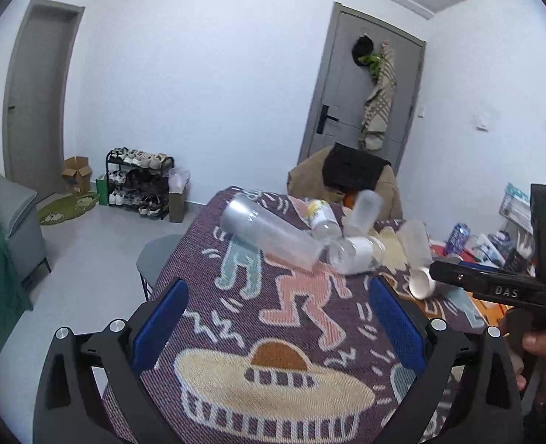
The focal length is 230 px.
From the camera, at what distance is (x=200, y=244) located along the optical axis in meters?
0.39

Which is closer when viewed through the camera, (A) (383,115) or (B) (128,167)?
(A) (383,115)

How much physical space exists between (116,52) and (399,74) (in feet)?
8.43

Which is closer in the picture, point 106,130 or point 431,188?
point 431,188

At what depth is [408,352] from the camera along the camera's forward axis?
6.7 centimetres

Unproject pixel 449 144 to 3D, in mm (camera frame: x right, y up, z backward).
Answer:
(1185, 512, -1110)

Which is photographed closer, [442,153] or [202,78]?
[442,153]

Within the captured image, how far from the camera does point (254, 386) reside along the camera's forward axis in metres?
0.20

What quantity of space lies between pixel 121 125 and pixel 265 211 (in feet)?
6.72

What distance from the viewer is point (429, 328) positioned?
6.4cm

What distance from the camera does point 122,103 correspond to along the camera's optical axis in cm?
153.1

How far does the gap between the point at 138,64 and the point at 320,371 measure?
7.541ft

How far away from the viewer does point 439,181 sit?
4.014ft

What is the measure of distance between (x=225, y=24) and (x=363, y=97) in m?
1.28

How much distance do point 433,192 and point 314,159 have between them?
921 mm

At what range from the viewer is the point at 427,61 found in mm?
1248

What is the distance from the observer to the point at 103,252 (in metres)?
1.27

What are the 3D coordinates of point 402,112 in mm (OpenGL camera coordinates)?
(1113, 938, -1549)

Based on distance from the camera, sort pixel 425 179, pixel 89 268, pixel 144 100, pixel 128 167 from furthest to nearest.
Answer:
pixel 128 167 > pixel 144 100 > pixel 425 179 > pixel 89 268

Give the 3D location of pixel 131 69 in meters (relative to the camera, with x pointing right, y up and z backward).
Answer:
(-1.278, 1.339, -1.384)

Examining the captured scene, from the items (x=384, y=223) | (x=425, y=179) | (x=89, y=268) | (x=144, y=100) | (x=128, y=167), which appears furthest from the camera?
(x=128, y=167)

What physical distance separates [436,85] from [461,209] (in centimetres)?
103.1

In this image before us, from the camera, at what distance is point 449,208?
43.60 inches
